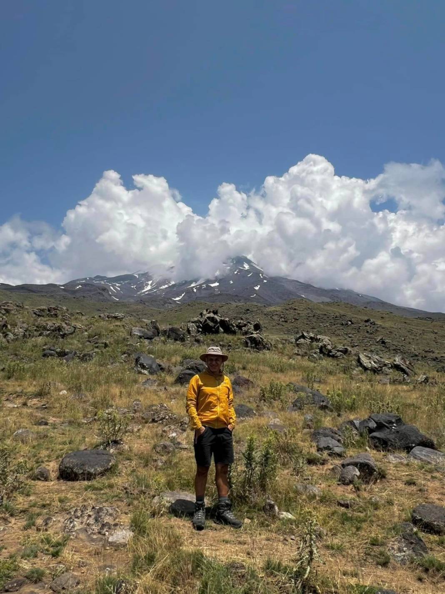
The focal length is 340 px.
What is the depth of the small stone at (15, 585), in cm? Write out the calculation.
Edge pixels: (1, 591), (26, 579)
Actual span ≈ 25.8 cm
Span in the image = √((26 − 1)² + (591 − 579)²) = 28 px
Distance from the camera = focal length × actual span / span in the image = 340 × 25.8 / 28 = 313.3 cm
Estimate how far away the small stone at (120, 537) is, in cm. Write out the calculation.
Edge pixels: (107, 537), (132, 537)
Actual span ≈ 29.7 cm
Span in the image = 132 − 107 = 25 px
Distance from the camera = focal length × actual span / span in the image = 340 × 29.7 / 25 = 403.9 cm
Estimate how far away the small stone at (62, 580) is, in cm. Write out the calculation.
Edge pixels: (51, 589), (77, 576)
Actual span ≈ 28.0 cm
Span in the image = √((77 − 51)² + (589 − 576)²) = 29 px
Distance from the camera = focal length × actual span / span in the image = 340 × 28.0 / 29 = 328.3 cm
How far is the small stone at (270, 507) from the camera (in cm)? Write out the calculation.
Edge pixels: (270, 499), (270, 516)
Actual span ≈ 24.8 cm
Span in the image = 516 − 499 = 17 px
Distance from the camera = focal length × actual span / span in the image = 340 × 24.8 / 17 = 496.0 cm
